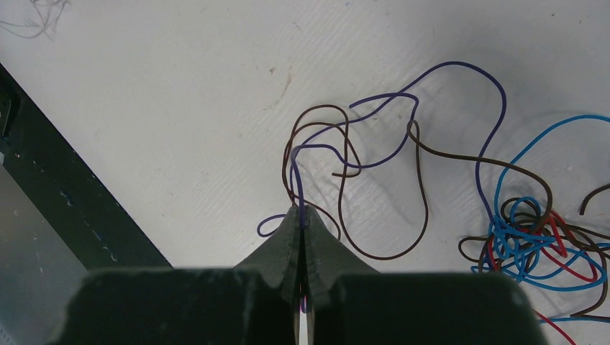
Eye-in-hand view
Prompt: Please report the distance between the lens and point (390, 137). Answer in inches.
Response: 8.4 in

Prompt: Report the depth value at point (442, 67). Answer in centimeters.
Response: 19.0 cm

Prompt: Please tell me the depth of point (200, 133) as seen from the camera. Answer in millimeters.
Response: 277 mm

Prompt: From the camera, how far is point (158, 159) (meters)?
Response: 0.305 m

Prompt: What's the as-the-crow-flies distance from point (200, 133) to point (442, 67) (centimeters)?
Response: 20.1 cm

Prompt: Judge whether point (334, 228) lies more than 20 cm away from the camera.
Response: Yes

